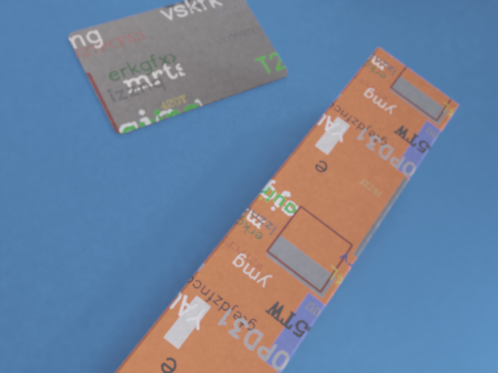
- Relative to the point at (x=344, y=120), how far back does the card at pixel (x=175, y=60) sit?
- Roughly 1.8 inches.
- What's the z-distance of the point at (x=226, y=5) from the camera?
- It's 11.9 inches away.
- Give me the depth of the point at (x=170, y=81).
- Roughly 10.9 inches.
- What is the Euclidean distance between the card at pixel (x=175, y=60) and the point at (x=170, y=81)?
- Just about 0.5 inches.
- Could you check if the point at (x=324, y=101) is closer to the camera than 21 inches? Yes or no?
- yes
